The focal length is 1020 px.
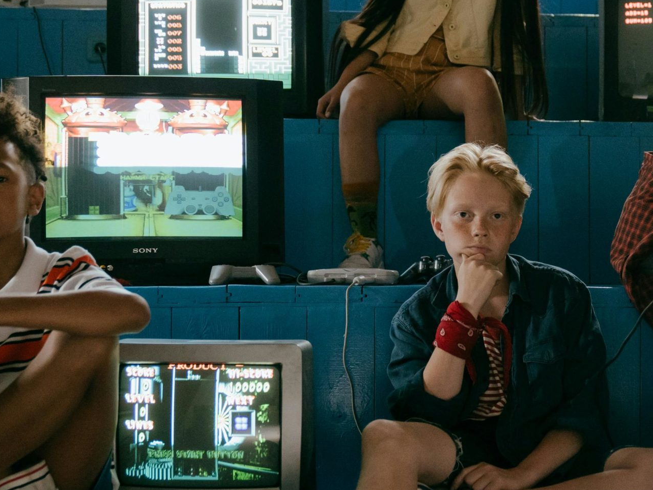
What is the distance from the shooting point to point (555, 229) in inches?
124

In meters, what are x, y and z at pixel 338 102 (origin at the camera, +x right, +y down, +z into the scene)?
(0.04, -0.46, 3.29)

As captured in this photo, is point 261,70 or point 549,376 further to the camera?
point 261,70

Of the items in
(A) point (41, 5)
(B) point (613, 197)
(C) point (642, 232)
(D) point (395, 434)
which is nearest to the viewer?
(D) point (395, 434)

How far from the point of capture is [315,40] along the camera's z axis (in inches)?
139

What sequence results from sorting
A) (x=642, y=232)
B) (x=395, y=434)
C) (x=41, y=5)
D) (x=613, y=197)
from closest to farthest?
(x=395, y=434) → (x=642, y=232) → (x=613, y=197) → (x=41, y=5)

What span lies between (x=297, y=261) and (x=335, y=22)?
4.14 feet

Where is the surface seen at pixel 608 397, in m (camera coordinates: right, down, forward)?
(0.67, 0.36, 2.37)

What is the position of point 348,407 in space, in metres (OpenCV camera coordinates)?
(0.06, 0.40, 2.52)

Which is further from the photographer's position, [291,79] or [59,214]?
[291,79]

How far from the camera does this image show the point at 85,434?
1986mm

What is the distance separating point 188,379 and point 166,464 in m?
0.19

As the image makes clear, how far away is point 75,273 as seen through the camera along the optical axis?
211 centimetres

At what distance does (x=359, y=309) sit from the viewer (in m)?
2.53

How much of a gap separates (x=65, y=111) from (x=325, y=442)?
110 cm

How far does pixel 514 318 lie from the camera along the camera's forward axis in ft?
7.34

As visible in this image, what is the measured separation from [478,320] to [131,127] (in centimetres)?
113

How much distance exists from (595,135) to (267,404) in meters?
1.60

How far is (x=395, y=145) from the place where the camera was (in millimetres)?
3191

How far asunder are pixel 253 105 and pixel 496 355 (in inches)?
39.4

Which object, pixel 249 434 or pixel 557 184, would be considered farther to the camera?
pixel 557 184

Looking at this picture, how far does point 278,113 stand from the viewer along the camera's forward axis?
2825 millimetres

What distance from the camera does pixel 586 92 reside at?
404 cm
